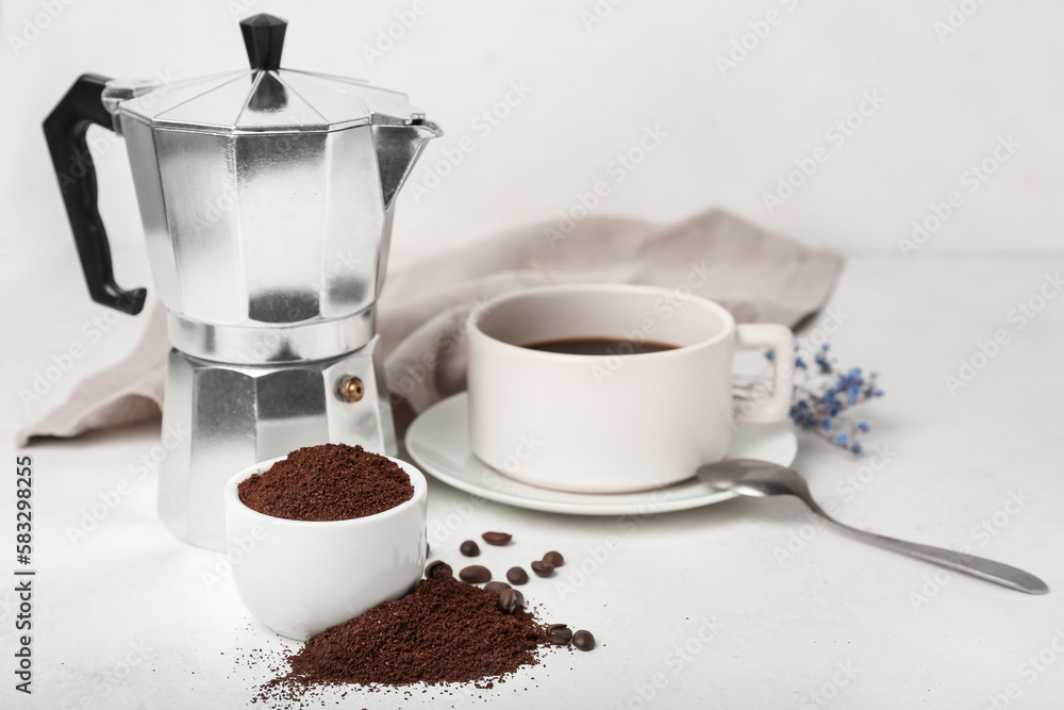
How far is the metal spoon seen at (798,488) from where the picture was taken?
About 61.7 centimeters from the camera.
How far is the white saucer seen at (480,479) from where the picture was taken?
About 63.0 centimeters from the camera.
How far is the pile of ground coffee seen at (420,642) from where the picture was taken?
About 53.1 centimeters from the camera.
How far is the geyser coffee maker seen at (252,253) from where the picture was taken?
About 56.7 centimeters from the camera.
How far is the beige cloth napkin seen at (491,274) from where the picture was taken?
About 82.4 centimeters from the camera.
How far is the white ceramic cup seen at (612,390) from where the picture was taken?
About 60.3 centimeters from the camera.
